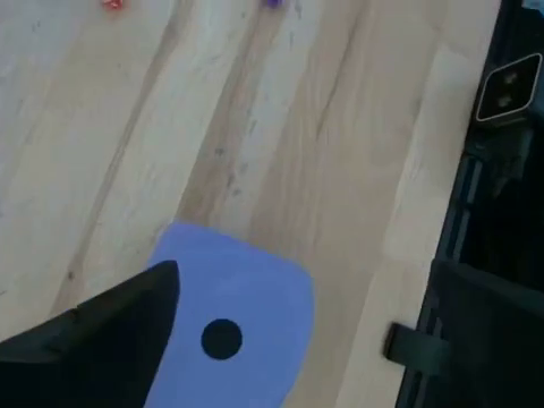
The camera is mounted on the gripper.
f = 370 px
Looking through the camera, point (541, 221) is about 291 millimeters away.
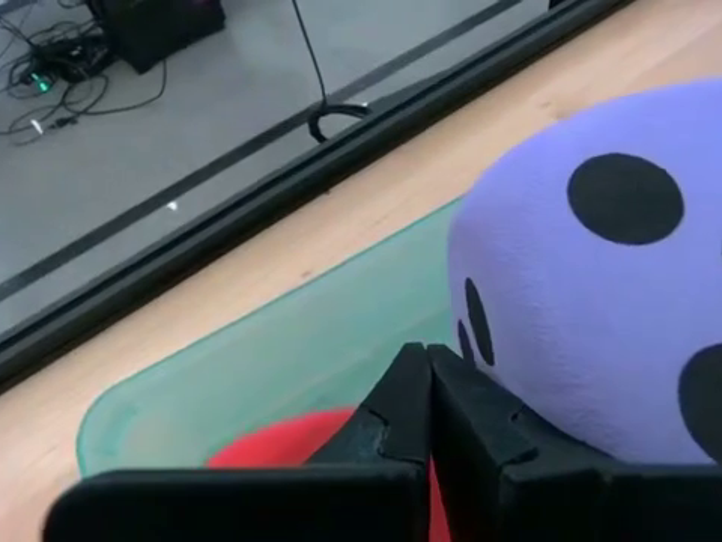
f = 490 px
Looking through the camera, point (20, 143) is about 1727 millimeters away.
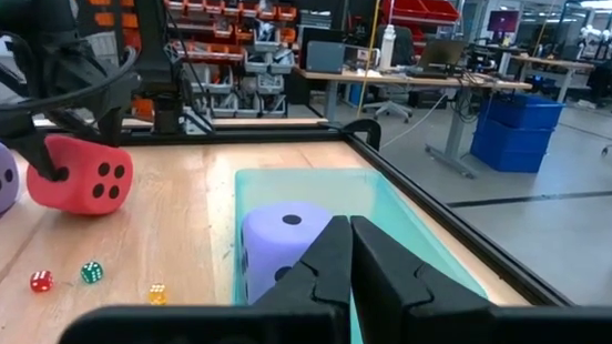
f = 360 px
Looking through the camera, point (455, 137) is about 3083 millimeters away.
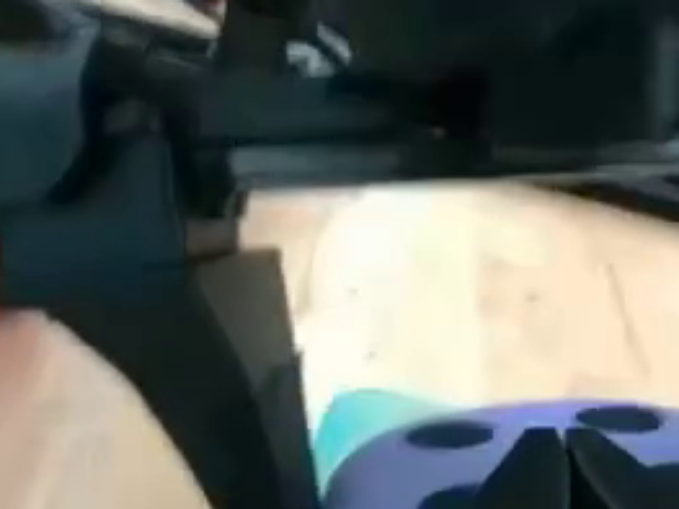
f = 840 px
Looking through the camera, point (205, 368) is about 123 millimeters away.
